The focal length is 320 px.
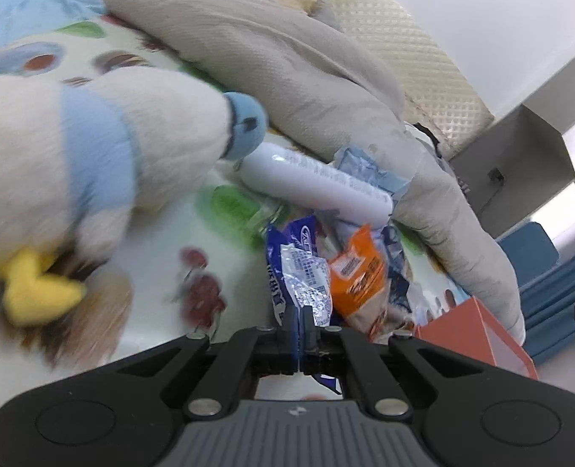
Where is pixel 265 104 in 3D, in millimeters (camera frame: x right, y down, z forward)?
(-35, -203, 471)

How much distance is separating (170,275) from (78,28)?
0.397 metres

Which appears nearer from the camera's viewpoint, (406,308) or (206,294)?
(206,294)

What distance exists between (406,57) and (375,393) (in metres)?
1.824

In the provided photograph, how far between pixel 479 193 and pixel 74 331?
230.0cm

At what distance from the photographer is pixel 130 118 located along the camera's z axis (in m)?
0.154

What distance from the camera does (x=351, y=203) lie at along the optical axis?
38.6cm

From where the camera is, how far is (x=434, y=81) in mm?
1511

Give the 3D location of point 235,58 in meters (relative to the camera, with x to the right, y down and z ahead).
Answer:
(-0.080, -0.262, 0.419)

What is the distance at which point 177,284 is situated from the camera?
227mm

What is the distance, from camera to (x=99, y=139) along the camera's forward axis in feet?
0.427

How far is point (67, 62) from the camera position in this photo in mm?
262

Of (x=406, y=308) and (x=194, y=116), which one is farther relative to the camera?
(x=406, y=308)

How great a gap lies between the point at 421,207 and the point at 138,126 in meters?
0.579

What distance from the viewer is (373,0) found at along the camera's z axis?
1281 millimetres

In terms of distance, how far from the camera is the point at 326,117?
0.491m

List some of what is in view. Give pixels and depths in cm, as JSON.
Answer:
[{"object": "orange packet", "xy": [356, 274], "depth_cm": 30.1}, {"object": "grey quilt", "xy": [299, 58], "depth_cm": 48.4}, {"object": "white tube", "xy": [320, 181], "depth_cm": 35.9}]

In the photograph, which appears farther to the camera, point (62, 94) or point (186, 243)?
point (186, 243)
